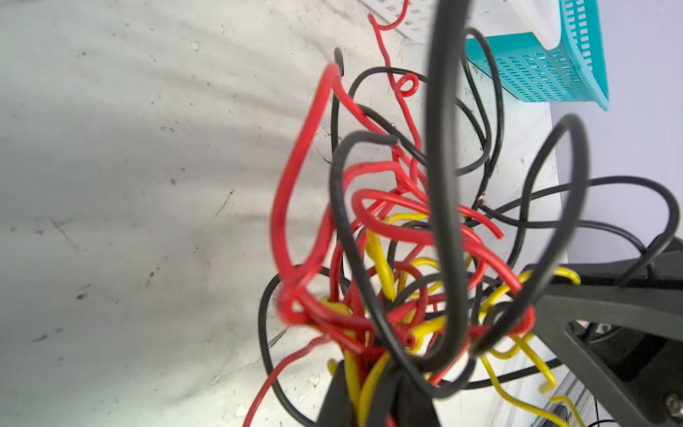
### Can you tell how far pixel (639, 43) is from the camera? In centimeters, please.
roughly 53.7 centimeters

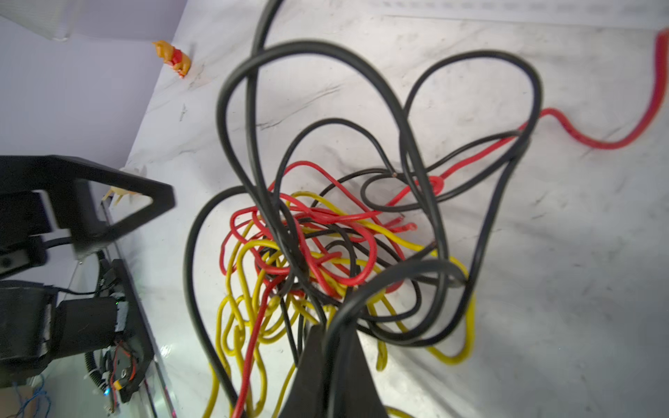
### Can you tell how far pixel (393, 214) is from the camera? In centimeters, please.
roughly 14.7 centimeters

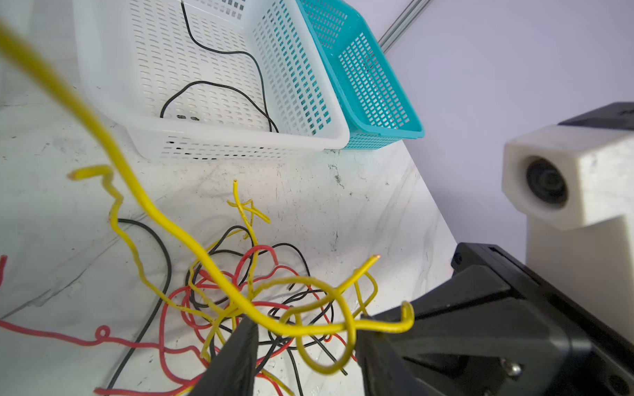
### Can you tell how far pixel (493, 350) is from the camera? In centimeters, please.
roughly 10.2 centimeters

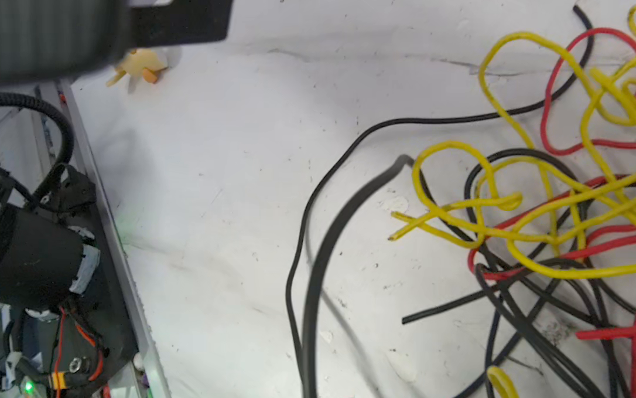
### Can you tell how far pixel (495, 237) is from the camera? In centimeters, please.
roughly 18.9 centimeters

